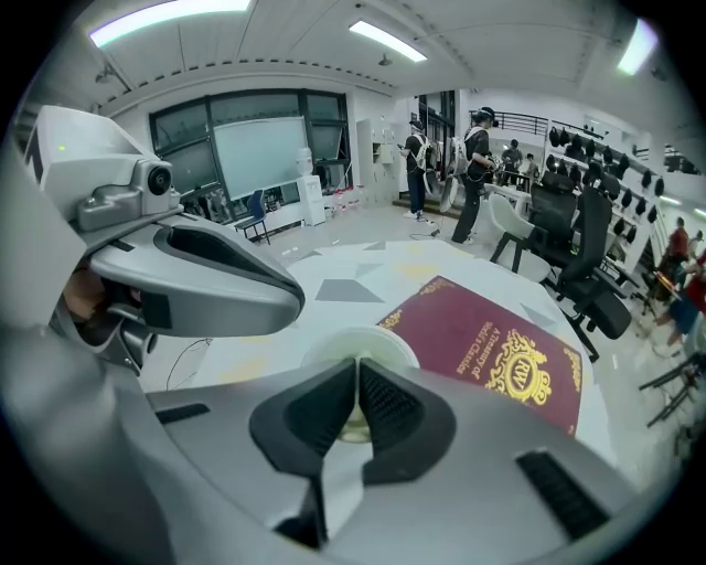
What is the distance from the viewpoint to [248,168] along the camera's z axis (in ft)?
7.106

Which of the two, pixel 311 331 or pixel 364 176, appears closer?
pixel 311 331

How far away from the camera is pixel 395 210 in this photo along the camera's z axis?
3.252m

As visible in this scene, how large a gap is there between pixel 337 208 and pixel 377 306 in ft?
10.192

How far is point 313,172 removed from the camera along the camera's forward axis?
2978 millimetres

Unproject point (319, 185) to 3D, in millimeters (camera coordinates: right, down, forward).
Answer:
(-673, -1559, 2545)

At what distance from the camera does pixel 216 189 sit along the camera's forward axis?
200.5 cm

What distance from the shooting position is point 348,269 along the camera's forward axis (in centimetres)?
34.0

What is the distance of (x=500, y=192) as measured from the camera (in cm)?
153.7

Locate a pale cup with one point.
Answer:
(356, 344)

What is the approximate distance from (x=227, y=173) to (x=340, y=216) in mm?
2123

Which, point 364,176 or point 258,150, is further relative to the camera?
point 364,176

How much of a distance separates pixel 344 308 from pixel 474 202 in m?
2.120

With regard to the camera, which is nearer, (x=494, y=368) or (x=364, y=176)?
(x=494, y=368)

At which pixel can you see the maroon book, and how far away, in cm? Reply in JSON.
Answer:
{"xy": [498, 347], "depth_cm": 13.0}

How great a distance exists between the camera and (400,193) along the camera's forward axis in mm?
3656

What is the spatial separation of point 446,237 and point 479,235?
0.621 metres

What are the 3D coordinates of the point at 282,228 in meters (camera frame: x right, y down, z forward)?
(-1.368, -0.887, 2.755)

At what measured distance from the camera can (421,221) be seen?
8.714ft
